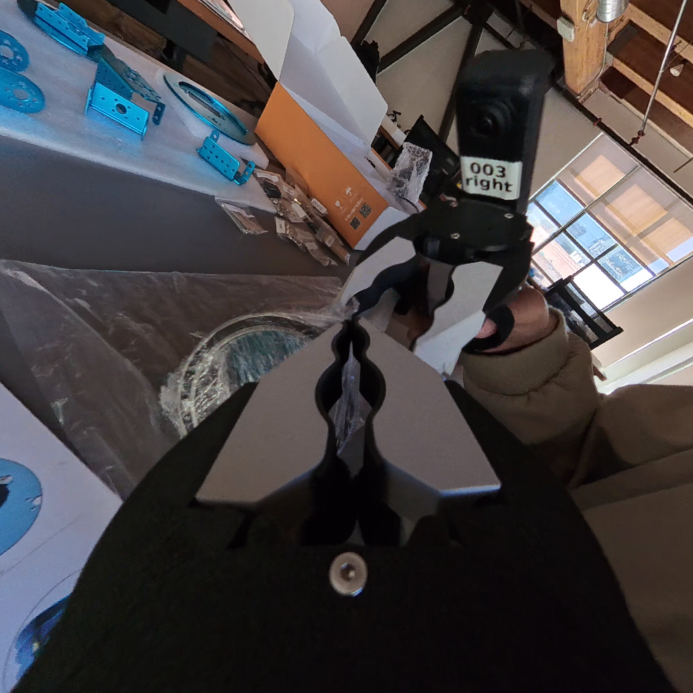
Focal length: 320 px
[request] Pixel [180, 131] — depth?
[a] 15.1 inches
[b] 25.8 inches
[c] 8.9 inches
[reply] a
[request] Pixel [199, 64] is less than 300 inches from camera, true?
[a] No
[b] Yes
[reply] b
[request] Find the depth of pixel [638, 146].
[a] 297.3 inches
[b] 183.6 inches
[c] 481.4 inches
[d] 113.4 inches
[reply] b
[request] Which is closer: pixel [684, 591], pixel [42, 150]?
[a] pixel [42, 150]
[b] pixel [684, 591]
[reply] b
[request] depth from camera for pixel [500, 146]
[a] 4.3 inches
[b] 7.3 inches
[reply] b
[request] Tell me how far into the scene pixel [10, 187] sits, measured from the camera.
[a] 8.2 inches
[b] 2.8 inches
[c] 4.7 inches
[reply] a
